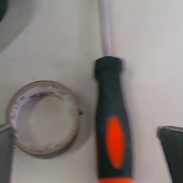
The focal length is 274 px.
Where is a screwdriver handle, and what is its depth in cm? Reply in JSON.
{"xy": [112, 127], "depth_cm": 17.6}
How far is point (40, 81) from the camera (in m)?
0.188
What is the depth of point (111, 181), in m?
0.169
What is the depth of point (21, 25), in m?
0.215
